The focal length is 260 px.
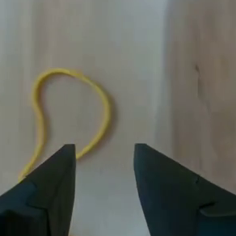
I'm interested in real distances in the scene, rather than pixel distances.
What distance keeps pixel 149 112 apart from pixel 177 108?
0.01 meters

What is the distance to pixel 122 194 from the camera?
14.7 centimetres

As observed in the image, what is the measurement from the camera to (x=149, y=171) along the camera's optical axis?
89 mm

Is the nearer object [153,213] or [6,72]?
[153,213]

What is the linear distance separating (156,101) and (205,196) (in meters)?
0.08

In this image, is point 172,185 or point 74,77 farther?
point 74,77

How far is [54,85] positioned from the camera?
143 millimetres

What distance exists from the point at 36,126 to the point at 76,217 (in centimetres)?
5.7

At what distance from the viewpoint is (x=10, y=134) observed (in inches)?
5.71

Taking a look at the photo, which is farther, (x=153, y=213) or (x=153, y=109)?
(x=153, y=109)

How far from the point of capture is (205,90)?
0.468ft

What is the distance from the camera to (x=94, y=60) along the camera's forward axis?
142mm

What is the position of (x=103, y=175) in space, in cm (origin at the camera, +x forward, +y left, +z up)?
(14.7, 0.8, -3.2)

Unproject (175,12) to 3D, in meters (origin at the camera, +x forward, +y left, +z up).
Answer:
(0.139, -0.029, 0.055)

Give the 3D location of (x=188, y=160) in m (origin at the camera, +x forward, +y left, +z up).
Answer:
(0.146, -0.037, -0.022)

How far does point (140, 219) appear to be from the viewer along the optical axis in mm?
148

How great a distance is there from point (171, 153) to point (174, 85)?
0.04m

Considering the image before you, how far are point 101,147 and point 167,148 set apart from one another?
36 millimetres

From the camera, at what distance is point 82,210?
0.487 feet

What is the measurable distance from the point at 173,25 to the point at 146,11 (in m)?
0.02

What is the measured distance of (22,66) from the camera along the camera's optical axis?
142mm
